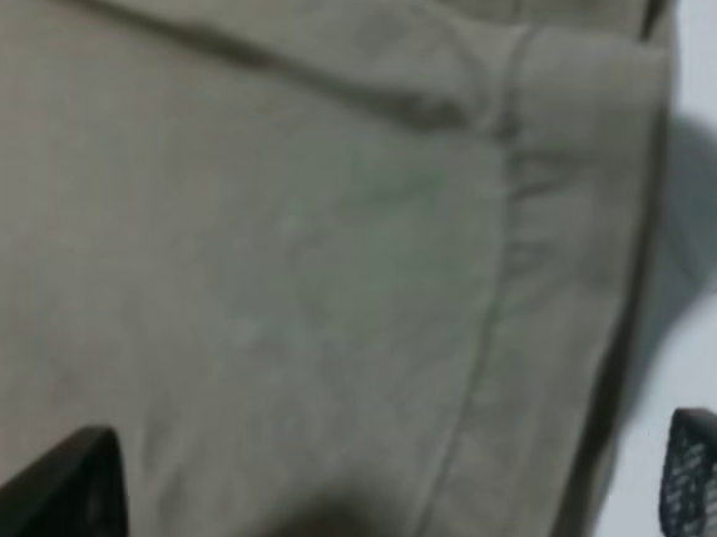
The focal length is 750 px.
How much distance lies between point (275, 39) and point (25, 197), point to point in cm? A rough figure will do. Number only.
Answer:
9
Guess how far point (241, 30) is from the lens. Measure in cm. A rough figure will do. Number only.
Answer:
15
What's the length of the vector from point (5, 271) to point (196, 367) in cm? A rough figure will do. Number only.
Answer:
6
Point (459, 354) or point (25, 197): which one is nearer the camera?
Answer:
point (459, 354)
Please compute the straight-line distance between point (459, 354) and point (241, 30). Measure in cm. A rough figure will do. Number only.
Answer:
8
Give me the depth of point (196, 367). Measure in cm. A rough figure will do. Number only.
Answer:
17
